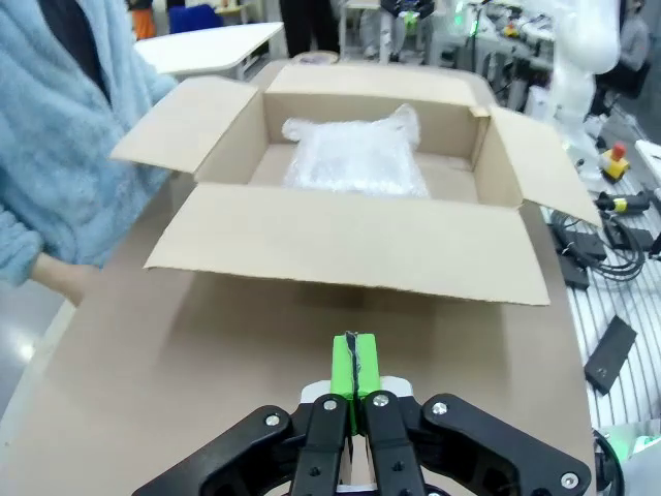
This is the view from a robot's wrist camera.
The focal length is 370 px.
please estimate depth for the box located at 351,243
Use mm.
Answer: 310
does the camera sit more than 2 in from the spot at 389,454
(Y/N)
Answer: Y
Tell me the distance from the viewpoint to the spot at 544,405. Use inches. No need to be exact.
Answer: 12
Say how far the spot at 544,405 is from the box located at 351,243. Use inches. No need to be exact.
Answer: 10
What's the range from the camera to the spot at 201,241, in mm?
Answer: 312
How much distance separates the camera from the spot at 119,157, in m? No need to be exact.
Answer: 0.38
